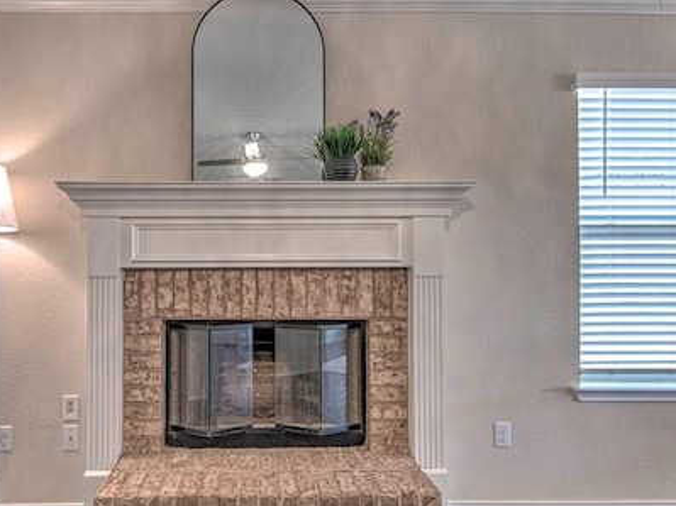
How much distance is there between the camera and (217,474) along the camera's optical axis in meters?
2.32

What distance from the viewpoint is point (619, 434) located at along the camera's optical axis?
2.96 metres

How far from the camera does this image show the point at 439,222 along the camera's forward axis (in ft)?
8.72

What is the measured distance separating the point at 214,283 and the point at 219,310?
121 millimetres

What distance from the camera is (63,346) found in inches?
103

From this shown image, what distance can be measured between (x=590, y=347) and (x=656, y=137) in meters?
1.02

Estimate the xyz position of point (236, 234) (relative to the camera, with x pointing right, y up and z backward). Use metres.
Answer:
(-0.44, 0.08, -2.55)

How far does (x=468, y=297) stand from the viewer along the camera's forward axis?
288 cm

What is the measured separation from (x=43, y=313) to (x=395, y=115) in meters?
1.85

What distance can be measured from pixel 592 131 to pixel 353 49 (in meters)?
1.17

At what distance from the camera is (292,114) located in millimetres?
2743

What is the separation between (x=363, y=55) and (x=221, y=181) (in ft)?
2.96

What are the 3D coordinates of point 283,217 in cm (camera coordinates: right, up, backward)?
(-24, 15, -257)

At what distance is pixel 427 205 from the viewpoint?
8.65 feet

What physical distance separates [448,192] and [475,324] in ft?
2.19

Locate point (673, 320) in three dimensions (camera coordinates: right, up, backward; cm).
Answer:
(154, -32, -301)

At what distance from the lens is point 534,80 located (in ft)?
9.65

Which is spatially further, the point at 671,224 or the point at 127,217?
the point at 671,224

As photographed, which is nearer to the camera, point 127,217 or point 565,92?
point 127,217

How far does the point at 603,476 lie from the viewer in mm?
2938
